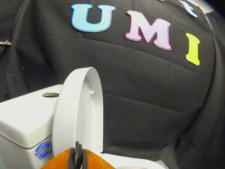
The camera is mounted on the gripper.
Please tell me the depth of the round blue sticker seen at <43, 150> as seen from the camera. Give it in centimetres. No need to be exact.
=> 14 centimetres.
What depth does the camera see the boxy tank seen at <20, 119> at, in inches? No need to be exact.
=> 5 inches.
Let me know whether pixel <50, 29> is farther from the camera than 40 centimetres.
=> Yes.
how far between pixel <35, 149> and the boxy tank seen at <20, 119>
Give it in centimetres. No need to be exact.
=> 6 centimetres.
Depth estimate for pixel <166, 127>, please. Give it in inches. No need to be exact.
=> 33 inches.
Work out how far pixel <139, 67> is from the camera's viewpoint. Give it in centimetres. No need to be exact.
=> 78 centimetres.
